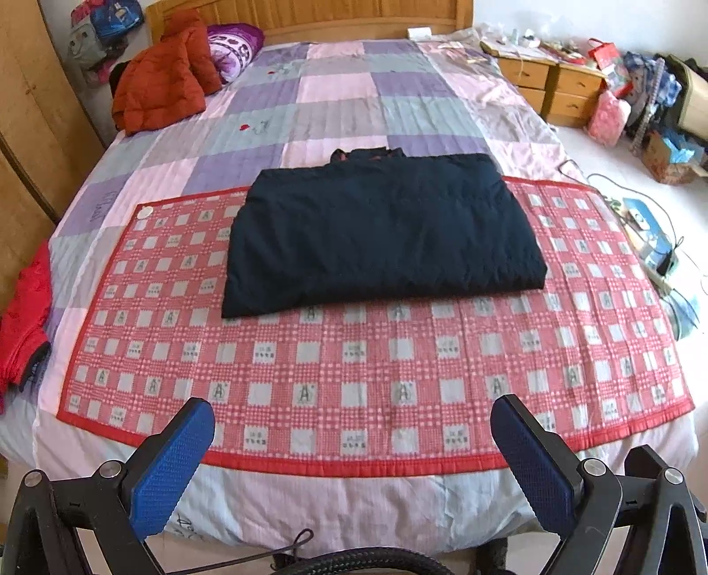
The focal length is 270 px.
- From the camera's point of view, is the spot at pixel (125,315) more than 430 mm away? Reply YES or NO.
= YES
- What's the camera-distance offset of the spot at pixel (143,213) beyond the red checked mat at (354,367) (mm)? Leave out the unit.
= 241
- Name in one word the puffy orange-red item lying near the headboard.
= jacket
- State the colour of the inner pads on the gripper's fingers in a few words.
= blue
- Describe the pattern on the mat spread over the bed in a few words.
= red and white checks with letters
- Judging from the image, how far is the folded navy jacket at (380,229) from the red checked mat at (354,367) (mm)? Leave out the unit.
= 262
